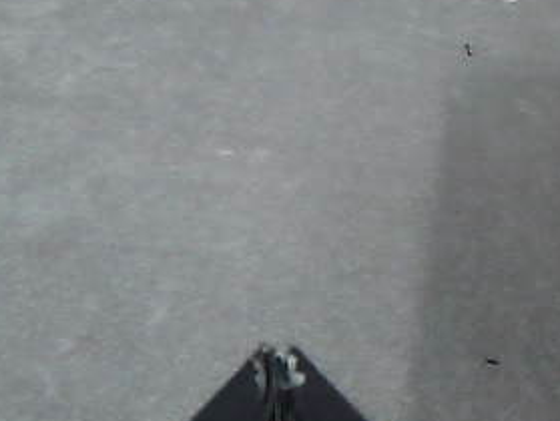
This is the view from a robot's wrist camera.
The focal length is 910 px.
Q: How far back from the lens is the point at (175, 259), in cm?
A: That's 34.6 centimetres.
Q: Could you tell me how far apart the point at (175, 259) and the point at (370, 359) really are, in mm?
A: Roughly 88 millimetres.
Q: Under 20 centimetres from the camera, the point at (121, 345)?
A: no
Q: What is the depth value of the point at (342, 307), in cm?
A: I'd say 32.3 centimetres.
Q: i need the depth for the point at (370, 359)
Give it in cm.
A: The depth is 30.1 centimetres.
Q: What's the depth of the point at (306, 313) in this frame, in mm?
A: Somewhere near 321 millimetres.
